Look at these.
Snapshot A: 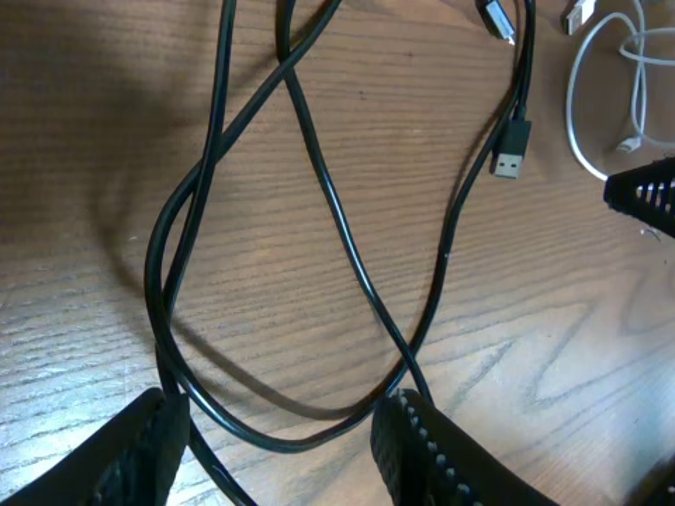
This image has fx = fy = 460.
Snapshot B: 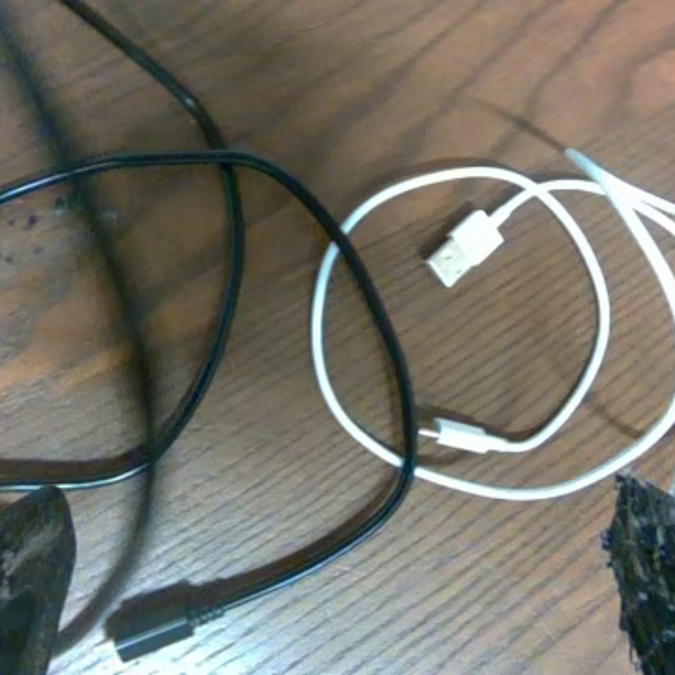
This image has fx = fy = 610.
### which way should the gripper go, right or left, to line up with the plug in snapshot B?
Right.

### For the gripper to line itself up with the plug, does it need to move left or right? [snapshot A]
Right.

